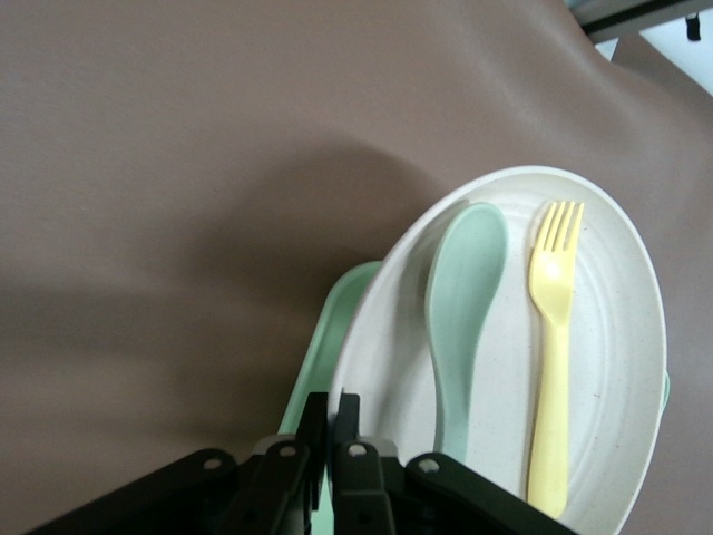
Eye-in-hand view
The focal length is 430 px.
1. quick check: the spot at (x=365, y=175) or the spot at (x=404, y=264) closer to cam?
spot at (x=404, y=264)
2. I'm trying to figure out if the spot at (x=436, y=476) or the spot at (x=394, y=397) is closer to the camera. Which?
spot at (x=436, y=476)
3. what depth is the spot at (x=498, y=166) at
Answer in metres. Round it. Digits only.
0.29
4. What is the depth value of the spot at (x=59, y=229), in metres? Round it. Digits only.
0.19
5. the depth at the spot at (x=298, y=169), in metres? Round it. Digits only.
0.23
